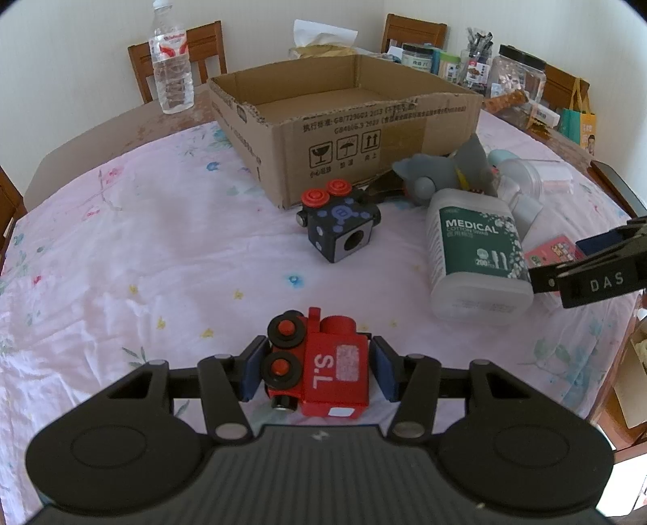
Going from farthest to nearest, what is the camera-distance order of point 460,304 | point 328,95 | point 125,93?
point 125,93, point 328,95, point 460,304

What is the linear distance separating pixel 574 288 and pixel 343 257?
0.491ft

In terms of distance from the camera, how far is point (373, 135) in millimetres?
222

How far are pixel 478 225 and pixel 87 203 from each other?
370mm

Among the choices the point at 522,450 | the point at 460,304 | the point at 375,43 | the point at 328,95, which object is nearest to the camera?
the point at 522,450

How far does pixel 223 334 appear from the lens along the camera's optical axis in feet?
0.538

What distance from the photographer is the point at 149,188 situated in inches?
10.27

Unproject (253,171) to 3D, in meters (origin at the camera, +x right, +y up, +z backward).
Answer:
(-0.060, 0.091, -0.256)

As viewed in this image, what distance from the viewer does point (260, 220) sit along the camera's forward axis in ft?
0.742

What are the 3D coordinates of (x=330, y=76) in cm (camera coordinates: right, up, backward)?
(1.7, 30.3, -39.6)

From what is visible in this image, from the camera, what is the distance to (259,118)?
185 millimetres

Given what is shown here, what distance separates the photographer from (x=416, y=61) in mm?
514

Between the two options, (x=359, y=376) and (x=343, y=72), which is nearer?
(x=359, y=376)

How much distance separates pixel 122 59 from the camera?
740mm

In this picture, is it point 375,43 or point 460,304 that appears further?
point 375,43

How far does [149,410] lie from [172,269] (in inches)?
5.98

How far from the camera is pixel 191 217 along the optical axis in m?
0.229

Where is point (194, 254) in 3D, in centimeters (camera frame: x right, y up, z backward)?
(-9.0, 1.3, -20.3)

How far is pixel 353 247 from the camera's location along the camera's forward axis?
20.3 cm

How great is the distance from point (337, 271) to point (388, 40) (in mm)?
1625

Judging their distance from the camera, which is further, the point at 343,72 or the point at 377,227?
the point at 343,72

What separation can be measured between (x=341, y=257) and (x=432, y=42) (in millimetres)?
1439
